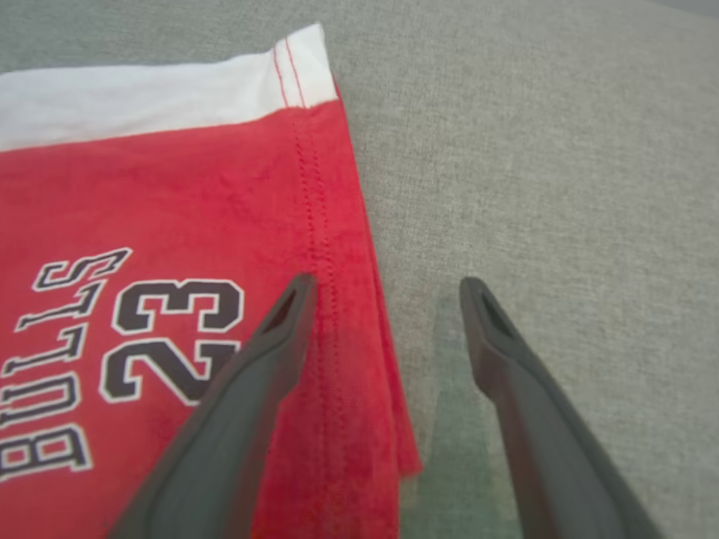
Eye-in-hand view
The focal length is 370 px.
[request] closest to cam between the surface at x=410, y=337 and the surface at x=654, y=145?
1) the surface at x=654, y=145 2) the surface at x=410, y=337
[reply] 2
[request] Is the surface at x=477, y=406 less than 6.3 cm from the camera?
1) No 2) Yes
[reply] 1
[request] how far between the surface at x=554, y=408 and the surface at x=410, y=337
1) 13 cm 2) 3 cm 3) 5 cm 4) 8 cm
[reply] 3
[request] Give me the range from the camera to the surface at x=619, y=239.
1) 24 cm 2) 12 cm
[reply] 2
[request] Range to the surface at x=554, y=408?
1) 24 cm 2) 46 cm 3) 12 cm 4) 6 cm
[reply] 4
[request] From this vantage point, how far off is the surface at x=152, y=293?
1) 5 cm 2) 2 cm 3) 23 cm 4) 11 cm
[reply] 4
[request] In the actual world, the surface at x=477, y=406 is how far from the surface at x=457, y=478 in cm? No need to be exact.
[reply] 2 cm
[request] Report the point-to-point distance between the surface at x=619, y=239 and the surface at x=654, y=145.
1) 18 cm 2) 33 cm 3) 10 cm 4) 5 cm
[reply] 4
